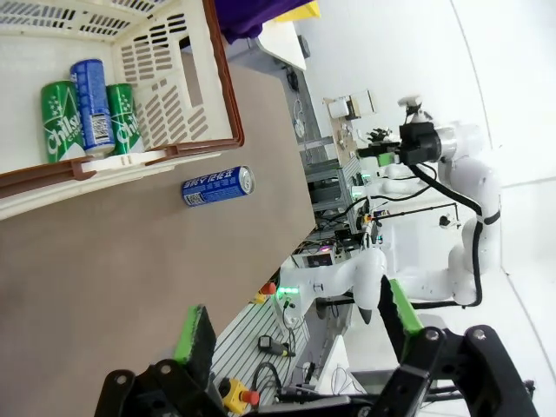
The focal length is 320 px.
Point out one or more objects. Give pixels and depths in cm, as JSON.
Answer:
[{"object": "standing blue can", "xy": [218, 184], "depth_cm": 53.6}, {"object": "basket", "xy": [218, 104], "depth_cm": 38.1}]

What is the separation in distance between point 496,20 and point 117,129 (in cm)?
467.0

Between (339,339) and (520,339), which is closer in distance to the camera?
(339,339)

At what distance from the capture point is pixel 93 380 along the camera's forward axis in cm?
33.1

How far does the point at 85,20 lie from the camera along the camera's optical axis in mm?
323

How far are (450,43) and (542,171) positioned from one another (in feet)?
7.063

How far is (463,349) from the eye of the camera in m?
0.097

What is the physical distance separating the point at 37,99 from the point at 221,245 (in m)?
0.459

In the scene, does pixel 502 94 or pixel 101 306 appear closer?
pixel 101 306

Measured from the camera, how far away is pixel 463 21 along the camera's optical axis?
307.5cm

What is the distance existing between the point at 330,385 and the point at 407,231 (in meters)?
3.067

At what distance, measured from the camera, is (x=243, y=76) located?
86.2 centimetres

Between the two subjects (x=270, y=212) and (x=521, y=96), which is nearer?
(x=270, y=212)

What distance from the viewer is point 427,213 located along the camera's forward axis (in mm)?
3786

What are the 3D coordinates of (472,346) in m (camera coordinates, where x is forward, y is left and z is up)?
(0.091, -0.069, -0.047)

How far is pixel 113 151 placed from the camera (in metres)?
0.399

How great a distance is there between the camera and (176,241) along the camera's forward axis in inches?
21.21

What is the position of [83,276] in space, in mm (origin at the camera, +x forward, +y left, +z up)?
(360, 259, -83)
